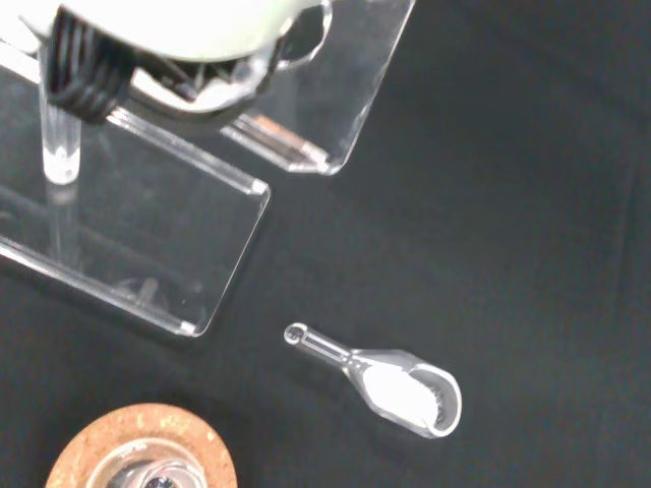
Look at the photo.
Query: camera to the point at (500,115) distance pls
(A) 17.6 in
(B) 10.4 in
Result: A
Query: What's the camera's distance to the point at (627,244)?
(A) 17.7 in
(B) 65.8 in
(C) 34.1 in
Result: A
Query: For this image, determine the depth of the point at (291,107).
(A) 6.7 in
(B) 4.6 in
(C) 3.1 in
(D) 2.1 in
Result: A
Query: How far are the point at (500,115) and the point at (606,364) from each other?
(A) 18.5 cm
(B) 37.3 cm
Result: A
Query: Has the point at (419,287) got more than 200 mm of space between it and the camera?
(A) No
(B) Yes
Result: B
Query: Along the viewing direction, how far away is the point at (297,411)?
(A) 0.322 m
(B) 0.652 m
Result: A
